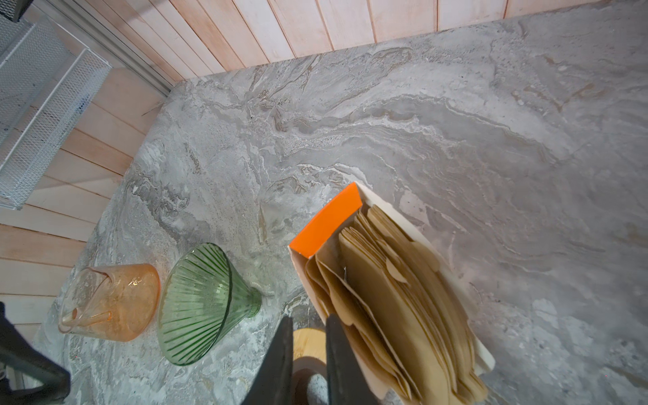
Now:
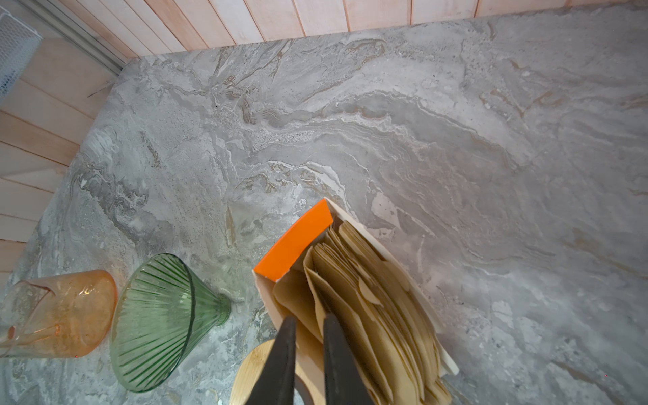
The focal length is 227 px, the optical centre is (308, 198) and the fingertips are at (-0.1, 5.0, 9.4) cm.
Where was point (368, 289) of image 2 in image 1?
[395, 269]
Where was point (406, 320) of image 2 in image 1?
[436, 303]
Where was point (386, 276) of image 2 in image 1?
[415, 256]
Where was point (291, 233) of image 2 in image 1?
[323, 213]
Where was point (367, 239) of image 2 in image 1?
[395, 221]
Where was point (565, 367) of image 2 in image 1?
[622, 372]
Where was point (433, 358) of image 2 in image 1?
[466, 348]
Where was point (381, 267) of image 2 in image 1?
[409, 248]
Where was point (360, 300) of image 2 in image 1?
[387, 280]
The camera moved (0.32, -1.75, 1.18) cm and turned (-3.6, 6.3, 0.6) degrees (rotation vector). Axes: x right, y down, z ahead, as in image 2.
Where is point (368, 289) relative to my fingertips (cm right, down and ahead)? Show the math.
Match in image 1: (395, 269)
Lens distortion: small
With the camera's turn undone = (395, 269) rotated by (3.6, -6.3, -0.6) degrees = (367, 251)
Shift in y = 251 − 289 = -38 px
Pixels from centre = 251 − 198 = 53 px
Depth = (focal length × move down − pixels from centre × move ahead) ÷ shift = (227 × (-1.75) − 53 × 1.18) ÷ (-38) = (-397.25 − 62.54) ÷ (-38) = -459.79 ÷ (-38) = 12.1 cm
Right of the camera ≈ 3.2 cm
Down from the camera ≈ 4.6 cm
From the fingertips = (right, down, depth) − fingertips = (3.2, 4.6, 12.1) − (-0.1, 5.0, 9.4) = (3.3, -0.4, 2.7) cm
Between the fingers? no
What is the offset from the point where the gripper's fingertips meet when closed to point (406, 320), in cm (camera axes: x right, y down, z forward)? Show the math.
Match in image 1: (436, 303)
Lens distortion: small
With the camera's turn undone = (436, 303) rotated by (3.6, -6.3, -0.6) degrees = (403, 280)
Shift in y = 280 − 320 = -40 px
Pixels from centre = 280 − 198 = 82 px
Depth = (focal length × move down − pixels from centre × move ahead) ÷ shift = (227 × (-1.75) − 82 × 1.18) ÷ (-40) = (-397.25 − 96.76) ÷ (-40) = -494.01 ÷ (-40) = 12.4 cm
Right of the camera ≈ 5.3 cm
Down from the camera ≈ 6.3 cm
From the fingertips = (right, down, depth) − fingertips = (5.3, 6.3, 12.4) − (-0.1, 5.0, 9.4) = (5.4, 1.3, 3.0) cm
Between the fingers? no
